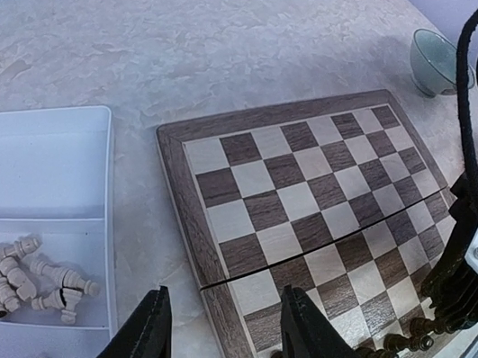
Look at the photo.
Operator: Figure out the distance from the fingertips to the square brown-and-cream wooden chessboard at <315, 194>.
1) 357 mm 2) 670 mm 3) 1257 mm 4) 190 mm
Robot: 4
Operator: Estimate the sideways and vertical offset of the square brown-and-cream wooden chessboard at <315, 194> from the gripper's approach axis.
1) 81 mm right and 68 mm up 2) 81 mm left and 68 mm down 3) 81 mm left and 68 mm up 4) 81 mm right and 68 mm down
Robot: 4
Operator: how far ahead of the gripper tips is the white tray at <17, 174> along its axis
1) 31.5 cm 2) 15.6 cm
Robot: 2
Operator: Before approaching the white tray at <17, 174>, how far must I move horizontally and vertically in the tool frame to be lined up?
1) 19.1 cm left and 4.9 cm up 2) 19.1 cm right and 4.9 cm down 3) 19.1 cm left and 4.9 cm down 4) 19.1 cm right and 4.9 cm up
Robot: 3
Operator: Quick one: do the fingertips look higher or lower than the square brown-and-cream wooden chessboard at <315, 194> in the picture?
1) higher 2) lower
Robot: 2
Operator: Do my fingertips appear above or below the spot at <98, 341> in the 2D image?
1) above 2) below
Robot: 1
